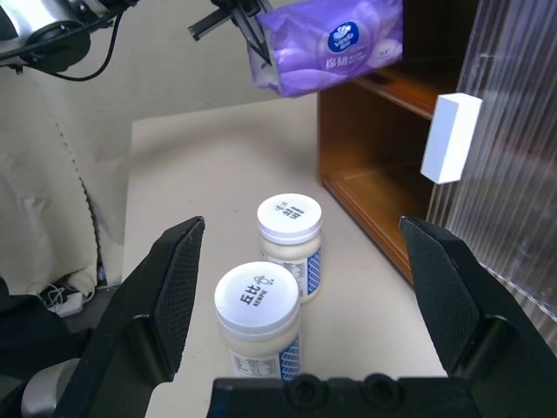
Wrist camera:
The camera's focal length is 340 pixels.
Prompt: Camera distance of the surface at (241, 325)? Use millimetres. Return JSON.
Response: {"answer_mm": 182}

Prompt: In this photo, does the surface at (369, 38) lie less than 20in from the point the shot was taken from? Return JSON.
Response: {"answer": true}

